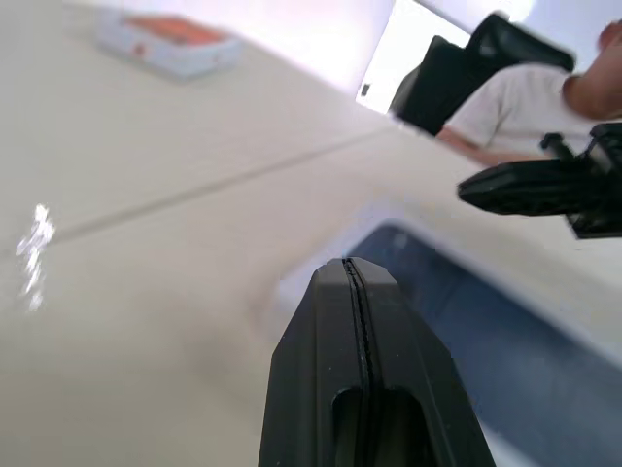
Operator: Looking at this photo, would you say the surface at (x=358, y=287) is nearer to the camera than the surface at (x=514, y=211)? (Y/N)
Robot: Y
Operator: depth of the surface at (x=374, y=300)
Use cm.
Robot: The depth is 7.3 cm.
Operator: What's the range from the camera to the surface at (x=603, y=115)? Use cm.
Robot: It's 87.4 cm away.
